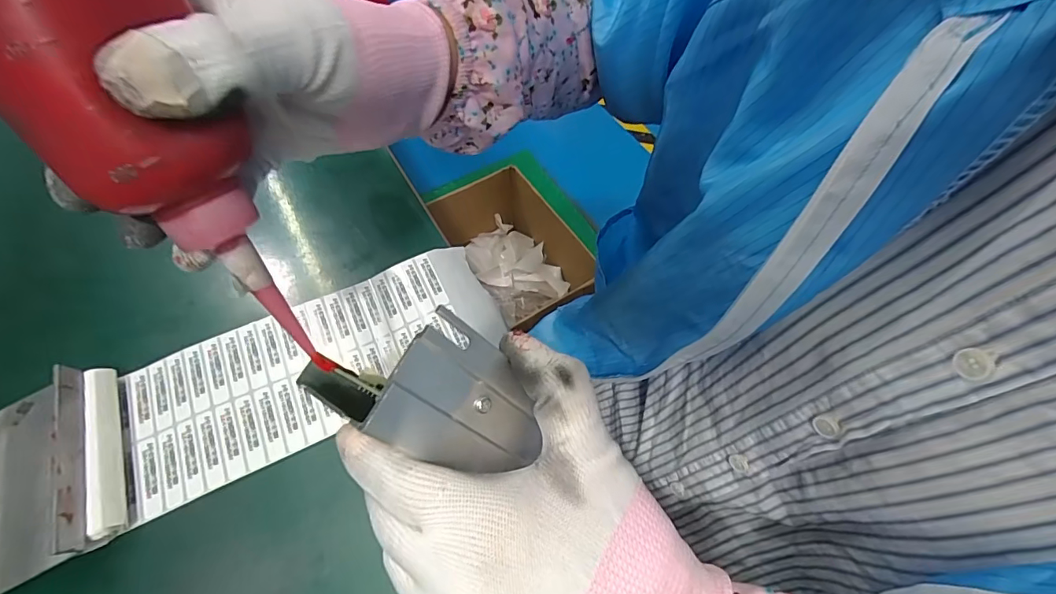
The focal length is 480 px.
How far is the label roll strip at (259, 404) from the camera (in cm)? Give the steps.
Edge pixels: (129, 457), (487, 290)
Real size: about 26.6 cm
Apparent size = sqrt((487 - 129)^2 + (457 - 290)^2) = 395 px
Distance from the camera = focal length * real size / apparent size = 480 * 26.6 / 395 = 32.3 cm
